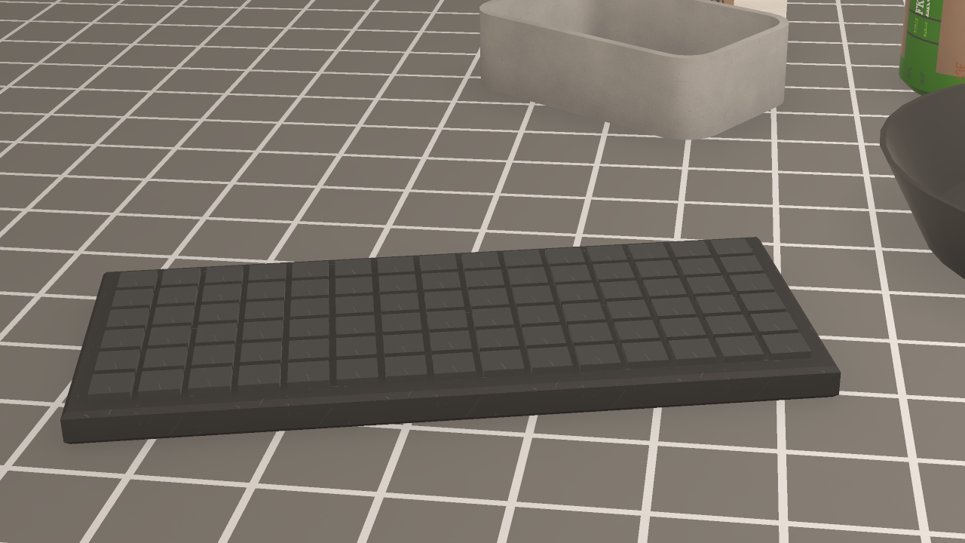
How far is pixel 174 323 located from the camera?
2.175 feet

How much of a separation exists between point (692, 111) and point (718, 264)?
0.197m

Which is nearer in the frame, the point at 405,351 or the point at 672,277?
the point at 405,351

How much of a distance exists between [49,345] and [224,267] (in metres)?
0.083

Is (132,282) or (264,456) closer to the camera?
(264,456)

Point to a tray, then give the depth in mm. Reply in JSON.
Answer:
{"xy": [636, 72], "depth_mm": 897}

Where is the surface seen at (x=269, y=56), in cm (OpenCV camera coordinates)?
(-14.0, -14.1, 105.2)

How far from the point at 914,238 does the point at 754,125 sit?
171 mm

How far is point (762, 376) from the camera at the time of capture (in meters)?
0.622

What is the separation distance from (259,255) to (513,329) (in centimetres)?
16.8

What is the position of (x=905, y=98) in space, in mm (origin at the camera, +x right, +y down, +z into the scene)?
(252, -103, 953)

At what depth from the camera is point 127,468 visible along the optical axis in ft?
1.944

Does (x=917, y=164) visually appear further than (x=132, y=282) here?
Yes

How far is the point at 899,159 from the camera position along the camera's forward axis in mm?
774

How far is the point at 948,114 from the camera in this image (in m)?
0.824

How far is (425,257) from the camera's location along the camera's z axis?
0.718 metres

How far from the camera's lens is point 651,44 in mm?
1016

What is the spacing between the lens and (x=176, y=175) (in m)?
0.862
